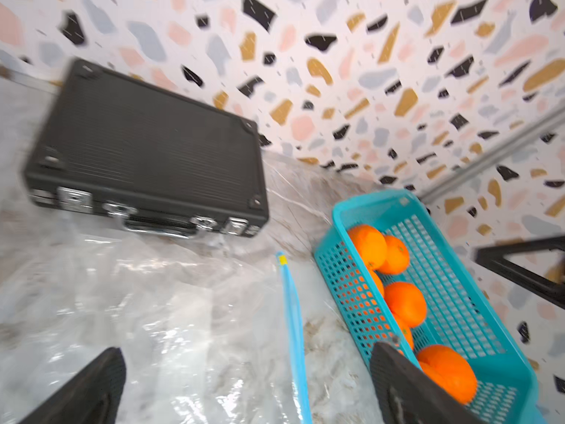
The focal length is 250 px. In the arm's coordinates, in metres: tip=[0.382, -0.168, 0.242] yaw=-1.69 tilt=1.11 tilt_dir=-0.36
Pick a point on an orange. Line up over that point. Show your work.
Orange: pixel (404, 297)
Spot straight below the gripper: (156, 381)
Offset right in the picture ≈ 0.364 m
Offset up in the picture ≈ 0.111 m
Picture right, in the arm's axes = (cos(yaw), sin(yaw)) = (cos(-1.69), sin(-1.69)) = (-0.119, -0.993)
Picture up, in the arm's axes = (-sin(yaw), cos(yaw)) = (0.993, -0.119)
Move = offset right · picture right + offset up · picture up = 0.364 · (-0.119, -0.993) + 0.111 · (0.993, -0.119) = (0.067, -0.375) m
New position = tip + move = (0.382, -0.168) + (0.067, -0.375) = (0.449, -0.543) m
Length of the move = √(0.067² + (-0.375)²) = 0.381 m
Lined up before moving (within 0.02 m)? 0.381 ≥ 0.02, so no
